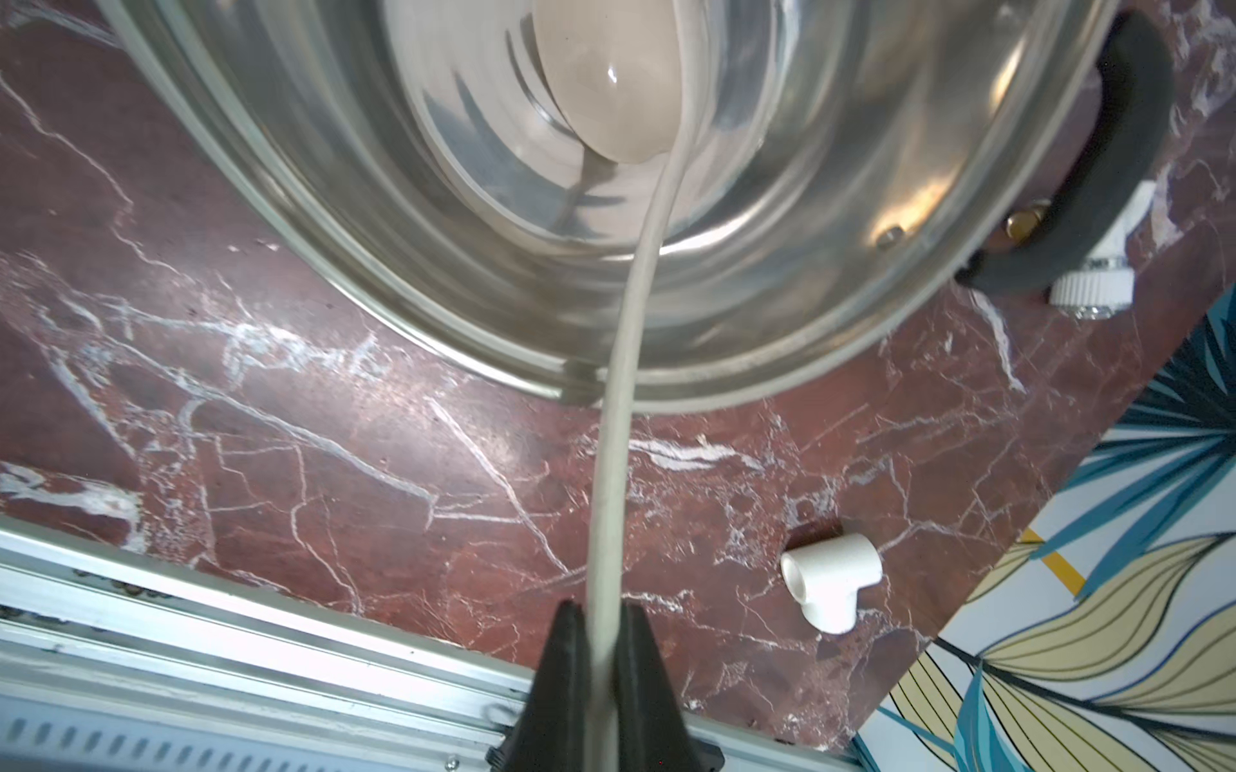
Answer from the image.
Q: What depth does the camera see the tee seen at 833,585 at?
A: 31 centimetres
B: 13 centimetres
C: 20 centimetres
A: A
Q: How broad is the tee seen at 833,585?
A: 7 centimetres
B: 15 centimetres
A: A
